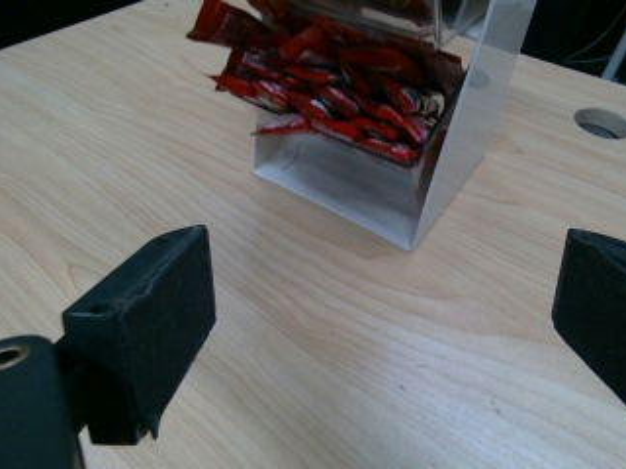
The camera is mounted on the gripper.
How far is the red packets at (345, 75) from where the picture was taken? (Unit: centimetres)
21 centimetres
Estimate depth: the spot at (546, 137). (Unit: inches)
14 inches
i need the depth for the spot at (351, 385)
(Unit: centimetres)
22 centimetres
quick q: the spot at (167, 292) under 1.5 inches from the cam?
nope
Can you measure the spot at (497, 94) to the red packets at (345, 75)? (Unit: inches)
5 inches
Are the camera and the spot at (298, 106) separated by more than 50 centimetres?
nope
